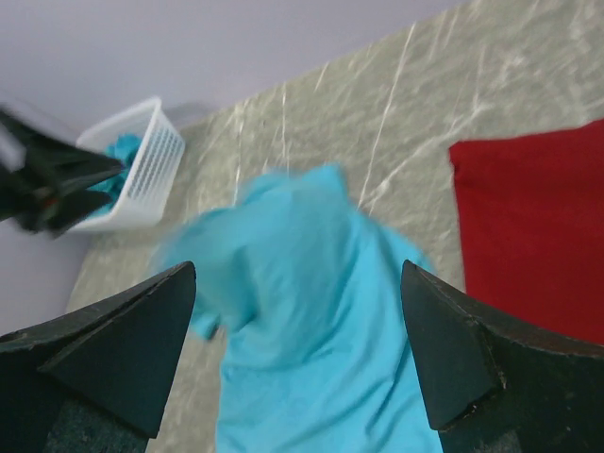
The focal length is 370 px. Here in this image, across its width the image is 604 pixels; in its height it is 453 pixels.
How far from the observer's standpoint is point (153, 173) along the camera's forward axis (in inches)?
27.00

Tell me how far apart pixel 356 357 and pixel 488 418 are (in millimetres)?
329

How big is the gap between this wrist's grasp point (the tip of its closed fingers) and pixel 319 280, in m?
0.280

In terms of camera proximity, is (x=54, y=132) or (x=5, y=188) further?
(x=54, y=132)

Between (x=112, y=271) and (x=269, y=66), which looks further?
(x=112, y=271)

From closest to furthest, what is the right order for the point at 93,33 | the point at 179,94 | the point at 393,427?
the point at 393,427 < the point at 93,33 < the point at 179,94

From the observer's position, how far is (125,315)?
3.68 inches

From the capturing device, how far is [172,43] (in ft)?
2.078

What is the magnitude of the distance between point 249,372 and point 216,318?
9.3 cm

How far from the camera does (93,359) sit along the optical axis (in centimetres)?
8.0

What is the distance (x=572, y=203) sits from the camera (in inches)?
10.23

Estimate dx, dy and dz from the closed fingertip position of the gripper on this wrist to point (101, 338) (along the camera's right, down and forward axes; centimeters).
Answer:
(-4.1, 0.7, -6.7)

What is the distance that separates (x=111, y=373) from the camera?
87 mm

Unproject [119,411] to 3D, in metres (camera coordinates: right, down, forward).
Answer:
(-0.047, 0.046, 0.090)

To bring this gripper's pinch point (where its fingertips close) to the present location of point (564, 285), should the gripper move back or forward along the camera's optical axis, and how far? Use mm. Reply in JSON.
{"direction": "forward", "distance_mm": 97}

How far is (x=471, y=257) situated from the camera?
28.4 cm

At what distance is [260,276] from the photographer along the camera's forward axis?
43.5 cm

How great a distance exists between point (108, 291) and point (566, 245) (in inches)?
29.73

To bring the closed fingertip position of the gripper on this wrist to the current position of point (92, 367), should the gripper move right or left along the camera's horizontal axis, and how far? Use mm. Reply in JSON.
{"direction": "left", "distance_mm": 42}

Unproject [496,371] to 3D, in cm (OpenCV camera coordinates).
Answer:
(3.6, 2.8, 7.1)

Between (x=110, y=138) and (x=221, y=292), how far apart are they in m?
0.593

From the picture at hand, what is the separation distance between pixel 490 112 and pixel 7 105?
96.8 centimetres

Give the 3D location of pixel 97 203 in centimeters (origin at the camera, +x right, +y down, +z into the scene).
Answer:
(-26.4, -2.7, 45.8)

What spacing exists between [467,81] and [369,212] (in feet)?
0.660

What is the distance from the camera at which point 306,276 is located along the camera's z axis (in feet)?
1.398

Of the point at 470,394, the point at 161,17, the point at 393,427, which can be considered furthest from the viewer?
the point at 161,17

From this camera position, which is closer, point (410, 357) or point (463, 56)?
point (410, 357)
